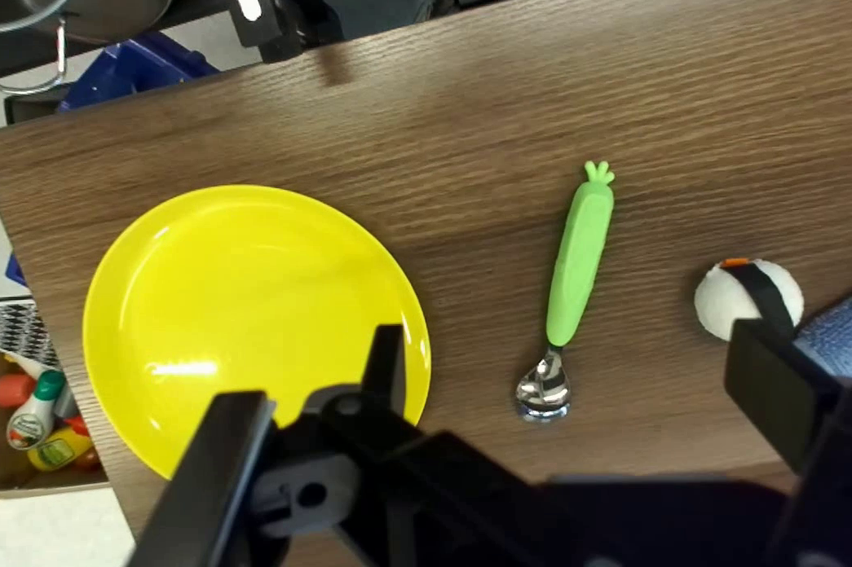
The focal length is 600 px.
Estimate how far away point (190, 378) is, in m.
0.346
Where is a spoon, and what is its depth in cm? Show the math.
Pixel: (580, 262)
Edge pixels: (537, 419), (594, 162)
Size in pixels = √((594 − 537)² + (419 − 162)²) = 263 px
Real size ≈ 14.5 cm
Distance from the camera = focal length × real size ÷ size in pixels = 600 × 14.5 ÷ 263 = 33.1 cm
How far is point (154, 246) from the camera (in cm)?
32.4
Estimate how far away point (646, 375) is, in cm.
33.3
